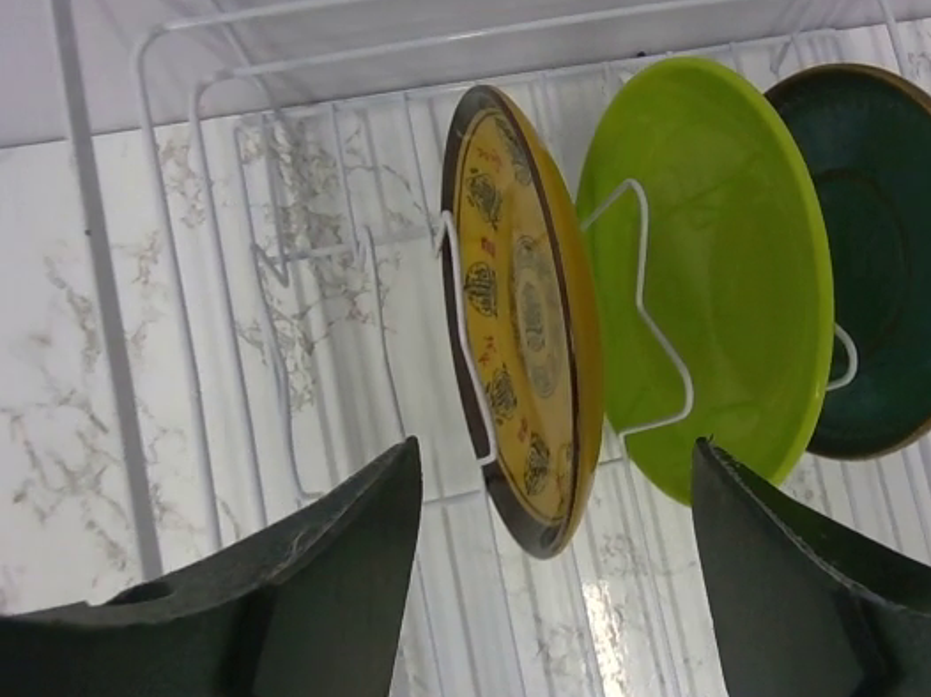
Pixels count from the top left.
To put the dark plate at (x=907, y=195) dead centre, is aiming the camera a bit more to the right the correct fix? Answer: yes
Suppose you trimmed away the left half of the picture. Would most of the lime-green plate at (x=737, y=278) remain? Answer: yes
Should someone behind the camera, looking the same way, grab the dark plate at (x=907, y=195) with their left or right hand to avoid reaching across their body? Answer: right
